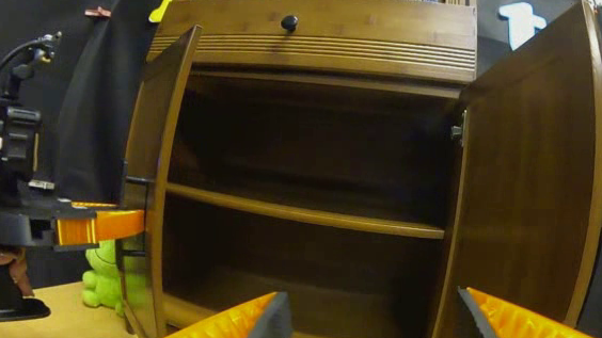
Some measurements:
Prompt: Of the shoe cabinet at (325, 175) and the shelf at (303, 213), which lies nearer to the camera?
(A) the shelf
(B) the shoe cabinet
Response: (A) the shelf

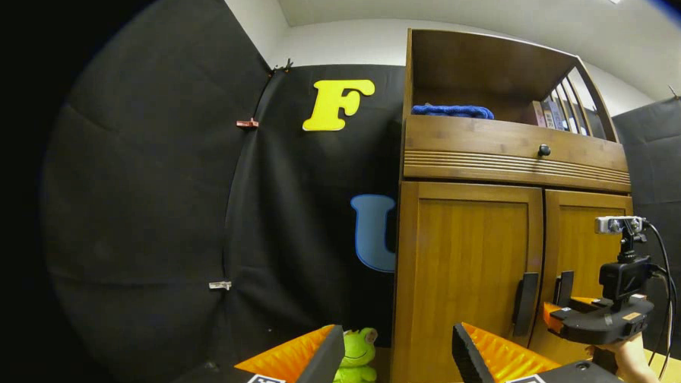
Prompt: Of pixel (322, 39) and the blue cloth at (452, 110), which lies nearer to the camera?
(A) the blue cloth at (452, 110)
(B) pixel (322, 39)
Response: (A) the blue cloth at (452, 110)

